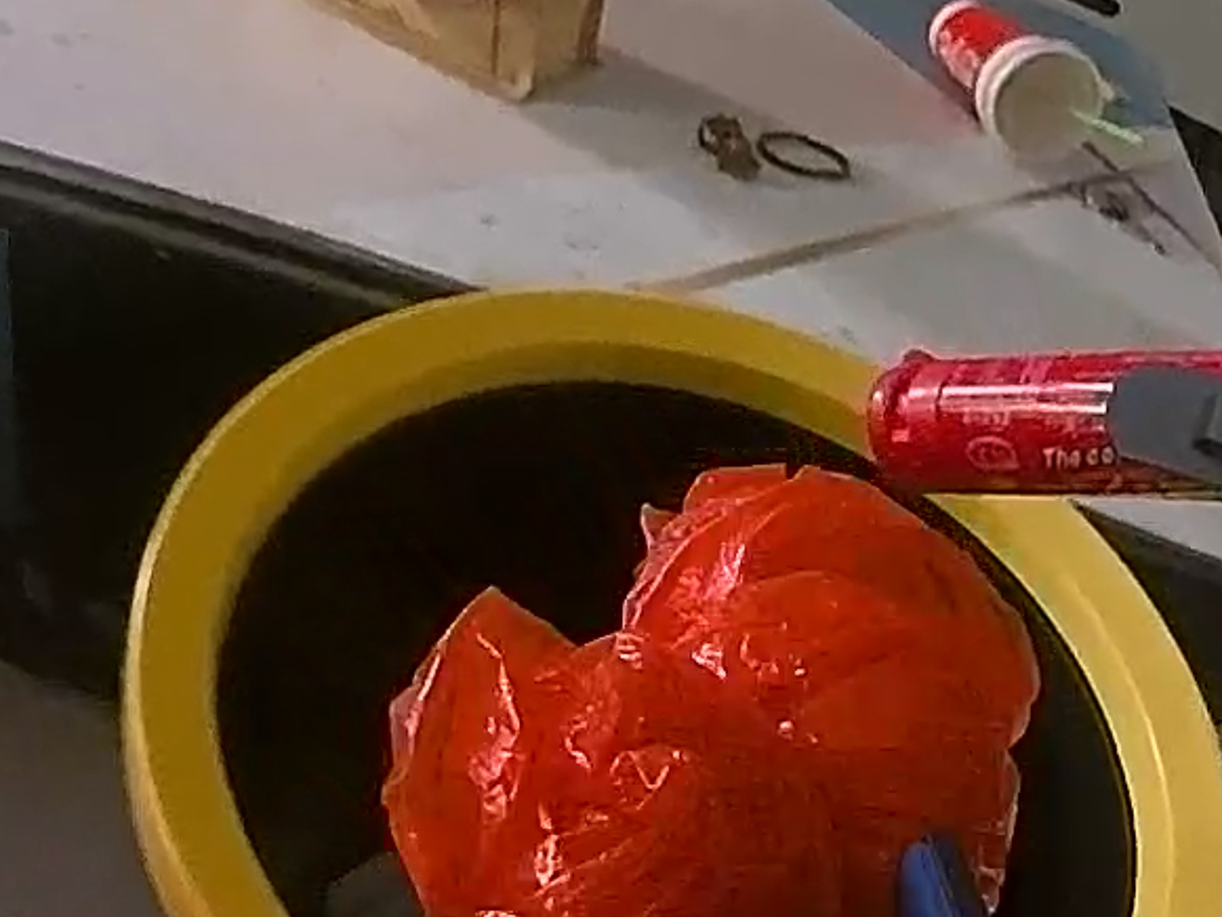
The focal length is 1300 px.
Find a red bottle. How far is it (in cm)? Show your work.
Position in the image: (981, 442)
Edge pixels: (1096, 353), (1097, 496)
Size in the image = sqrt((1097 - 1096)^2 + (496 - 353)^2) = 143 px
Actual size ≈ 2.8 cm
Distance from the camera = focal length * actual size / size in the image = 1300 * 2.8 / 143 = 25.5 cm
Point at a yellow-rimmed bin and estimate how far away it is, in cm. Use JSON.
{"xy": [217, 516], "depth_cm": 28.0}
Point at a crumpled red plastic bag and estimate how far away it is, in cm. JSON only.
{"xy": [707, 789], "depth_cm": 10.0}
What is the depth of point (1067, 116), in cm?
75.1
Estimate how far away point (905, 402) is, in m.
0.26
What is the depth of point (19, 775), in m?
0.74
